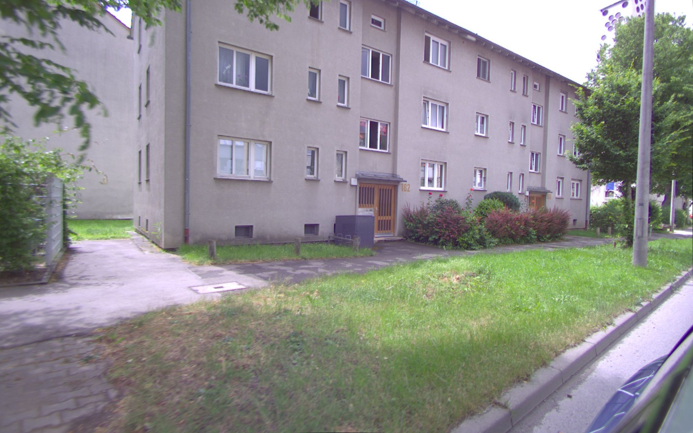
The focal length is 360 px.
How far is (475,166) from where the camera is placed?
17.4 m

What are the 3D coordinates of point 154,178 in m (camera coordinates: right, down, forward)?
(-5.77, -1.01, 11.04)

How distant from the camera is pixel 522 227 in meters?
14.7

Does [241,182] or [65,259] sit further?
[241,182]

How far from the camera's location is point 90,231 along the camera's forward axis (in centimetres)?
1324

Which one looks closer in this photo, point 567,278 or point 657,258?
point 567,278

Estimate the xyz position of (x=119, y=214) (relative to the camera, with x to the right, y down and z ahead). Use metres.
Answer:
(-15.04, 0.12, 24.24)

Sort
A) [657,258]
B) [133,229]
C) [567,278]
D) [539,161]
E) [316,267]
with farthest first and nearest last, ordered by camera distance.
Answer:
[539,161]
[133,229]
[657,258]
[316,267]
[567,278]

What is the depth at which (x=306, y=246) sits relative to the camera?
1062 centimetres

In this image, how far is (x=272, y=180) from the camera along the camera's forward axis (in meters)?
11.3

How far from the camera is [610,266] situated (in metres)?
7.89

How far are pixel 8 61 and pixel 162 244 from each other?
29.0ft

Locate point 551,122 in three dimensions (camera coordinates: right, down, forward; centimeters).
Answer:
(1246, -516, 2128)

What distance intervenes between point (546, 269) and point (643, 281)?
1.58 m

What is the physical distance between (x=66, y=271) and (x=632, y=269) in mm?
11120

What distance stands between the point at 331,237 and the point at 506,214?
282 inches

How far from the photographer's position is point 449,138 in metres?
16.1

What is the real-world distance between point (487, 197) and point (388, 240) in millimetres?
6017

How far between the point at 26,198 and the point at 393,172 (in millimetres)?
11344

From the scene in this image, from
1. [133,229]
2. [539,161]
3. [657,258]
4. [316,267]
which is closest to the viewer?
[316,267]

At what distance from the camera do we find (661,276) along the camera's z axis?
7.19 m

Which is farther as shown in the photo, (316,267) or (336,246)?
(336,246)

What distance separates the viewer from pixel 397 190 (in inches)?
569
